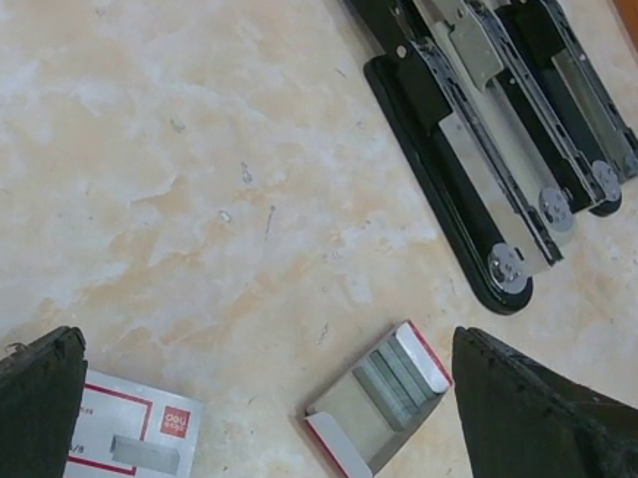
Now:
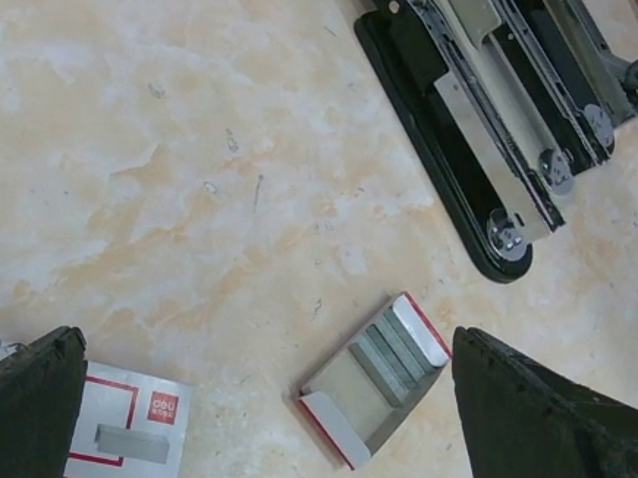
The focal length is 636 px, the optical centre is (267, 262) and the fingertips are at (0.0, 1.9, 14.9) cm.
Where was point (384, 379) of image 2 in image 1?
[386, 403]
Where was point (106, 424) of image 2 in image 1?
[121, 435]
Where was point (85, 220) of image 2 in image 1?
[108, 243]
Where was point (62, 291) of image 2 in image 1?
[84, 309]
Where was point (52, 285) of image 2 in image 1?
[74, 303]
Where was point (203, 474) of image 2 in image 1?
out of view
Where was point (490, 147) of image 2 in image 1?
[491, 184]
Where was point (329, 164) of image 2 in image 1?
[337, 198]
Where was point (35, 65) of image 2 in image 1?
[66, 99]
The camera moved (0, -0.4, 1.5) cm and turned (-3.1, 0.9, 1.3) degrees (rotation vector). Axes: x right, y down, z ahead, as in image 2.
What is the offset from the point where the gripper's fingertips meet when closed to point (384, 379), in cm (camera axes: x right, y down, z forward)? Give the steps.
In image 1: (386, 403)
Lens distortion: small
Without the rotation = (386, 403) rotated by (3.1, -0.9, -1.3) degrees = (377, 364)
Parallax in y = 364 - 379 = -15 px
Pixels from centre = 364 - 262 = 102 px
Depth = (focal length * move down - pixels from centre * move ahead) / parallax = (636 * (-0.4) - 102 * 1.5) / (-15) = (-254.4 - 153) / (-15) = -407.4 / (-15) = 27.2 cm
Right of the camera = (x - centre x) * depth / focal length = (384 - 267) * 27.2 / 636 = 5.0 cm
Down from the camera = (y - centre y) * depth / focal length = (379 - 262) * 27.2 / 636 = 5.0 cm
From the fingertips = (right, down, depth) - fingertips = (5.0, 5.0, 27.2) - (0.0, 1.9, 14.9) = (5.0, 3.1, 12.3) cm
Between the fingers? no
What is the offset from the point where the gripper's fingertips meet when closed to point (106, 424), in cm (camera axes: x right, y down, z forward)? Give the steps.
In image 1: (121, 435)
Lens distortion: small
Without the rotation = (121, 435) rotated by (3.1, -0.9, -1.3) degrees = (116, 402)
Parallax in y = 402 - 424 = -22 px
Pixels from centre = 402 - 262 = 140 px
Depth = (focal length * move down - pixels from centre * move ahead) / parallax = (636 * (-0.4) - 140 * 1.5) / (-22) = (-254.4 - 210) / (-22) = -464.4 / (-22) = 21.1 cm
Right of the camera = (x - centre x) * depth / focal length = (106 - 267) * 21.1 / 636 = -5.3 cm
Down from the camera = (y - centre y) * depth / focal length = (424 - 262) * 21.1 / 636 = 5.4 cm
From the fingertips = (right, down, depth) - fingertips = (-5.3, 5.4, 21.1) - (0.0, 1.9, 14.9) = (-5.3, 3.5, 6.2) cm
Between the fingers? no
